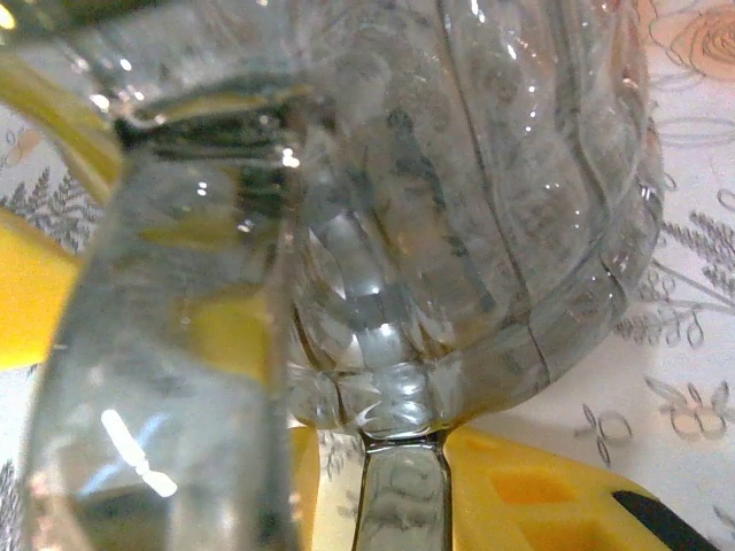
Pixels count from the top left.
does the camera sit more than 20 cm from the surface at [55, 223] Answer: no
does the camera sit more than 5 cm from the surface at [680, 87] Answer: yes
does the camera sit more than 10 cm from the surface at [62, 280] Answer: no
